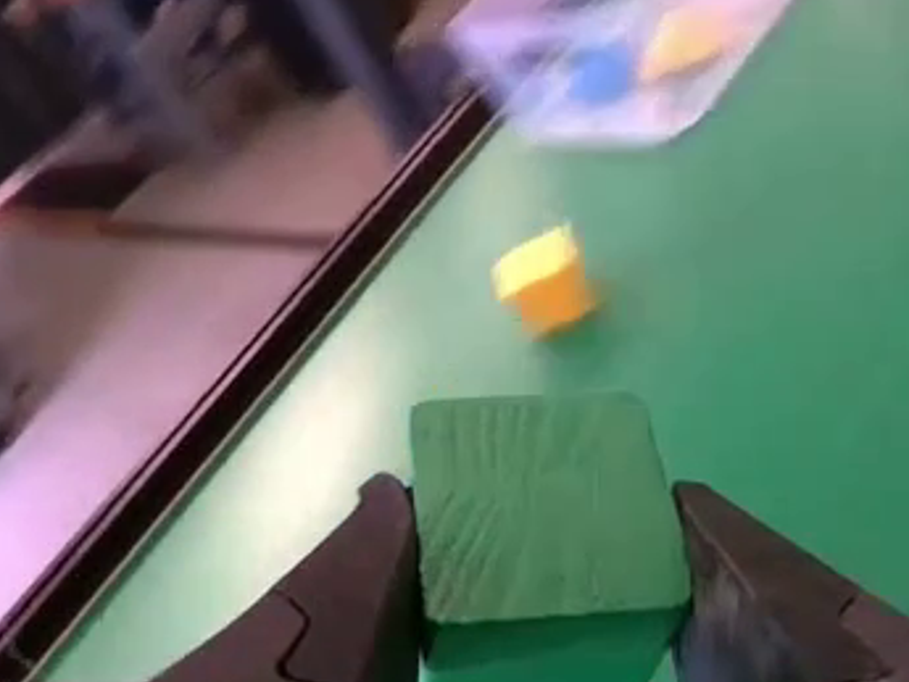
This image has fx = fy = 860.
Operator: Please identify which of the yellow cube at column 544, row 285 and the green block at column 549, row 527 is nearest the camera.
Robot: The green block sits closer.
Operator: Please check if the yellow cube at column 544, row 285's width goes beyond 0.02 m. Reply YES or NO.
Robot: YES
